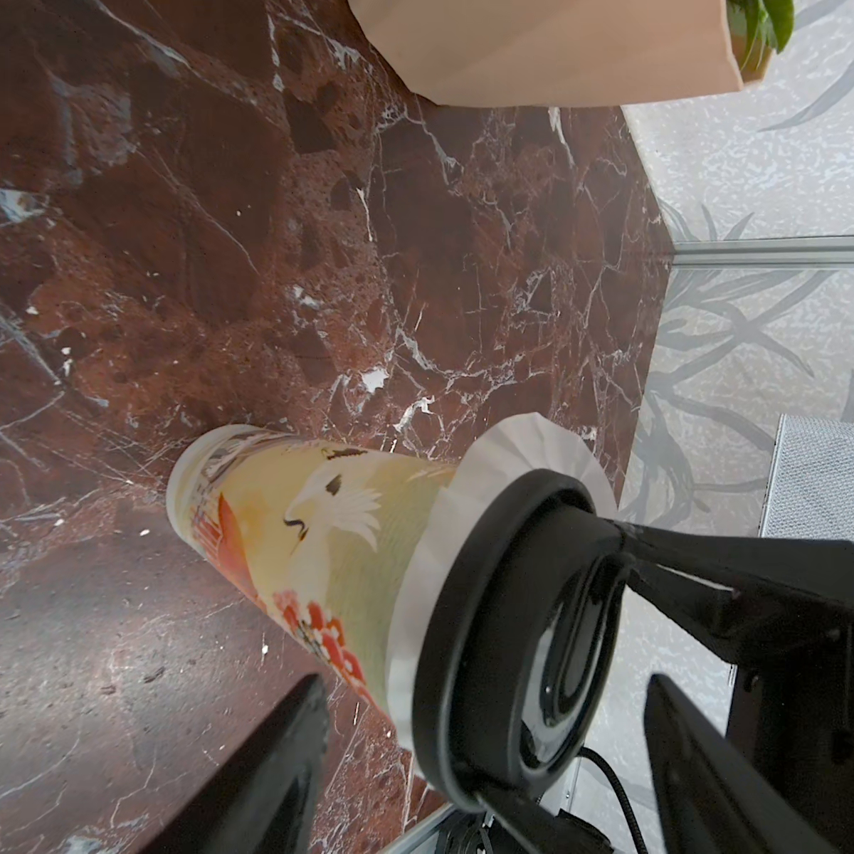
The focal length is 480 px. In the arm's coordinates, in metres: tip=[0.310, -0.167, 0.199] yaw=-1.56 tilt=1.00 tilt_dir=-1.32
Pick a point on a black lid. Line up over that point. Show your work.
Black lid: pixel (471, 628)
Spot straight below the gripper: (105, 487)
Offset right in the picture ≈ 0.015 m
Offset up in the picture ≈ 0.001 m
Picture right, in the arm's axes = (cos(yaw), sin(yaw)) = (cos(-1.56), sin(-1.56)) = (0.011, -1.000)
Picture up, in the arm's axes = (-sin(yaw), cos(yaw)) = (1.000, 0.011)
Move = offset right · picture right + offset up · picture up = 0.015 · (0.011, -1.000) + 0.001 · (1.000, 0.011) = (0.001, -0.015) m
New position = tip + move = (0.310, -0.167) + (0.001, -0.015) = (0.311, -0.182) m
Length of the move = √(0.001² + (-0.015)²) = 0.015 m
Already lined up (within 0.02 m)? 0.015 < 0.02, so yes
